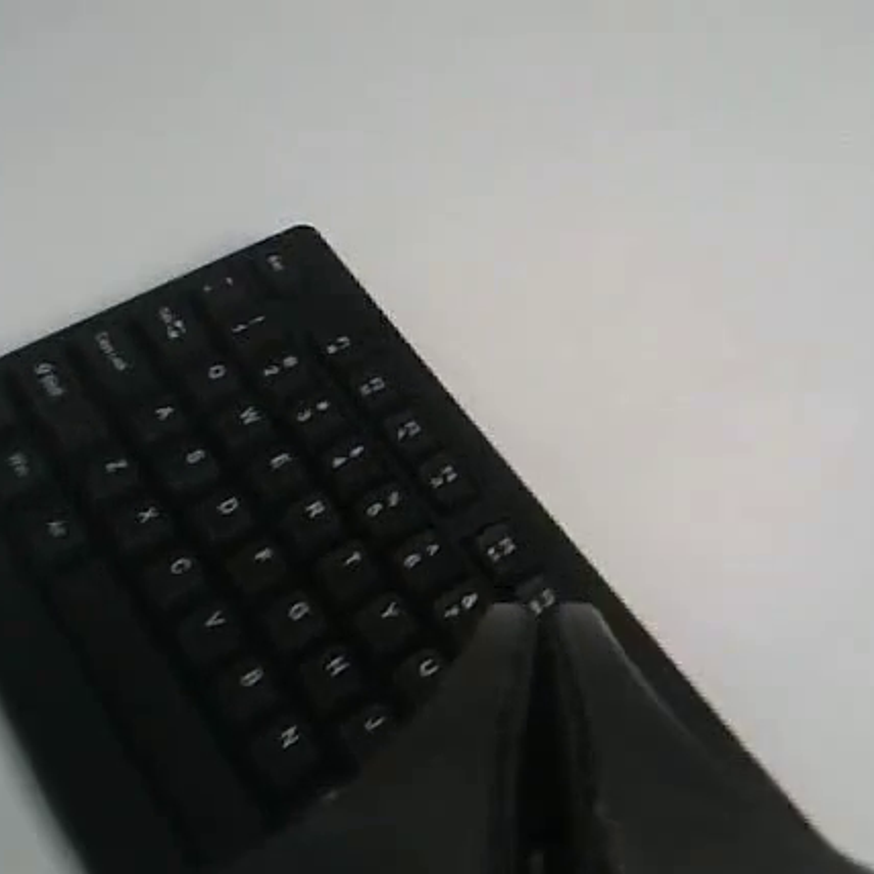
> How far sideways must you move the gripper to be aligned with the keyboard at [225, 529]?
81 millimetres to the left, more or less.
> Along the gripper's forward direction, how far do the fingertips have left to the keyboard?
That'd be 148 millimetres.
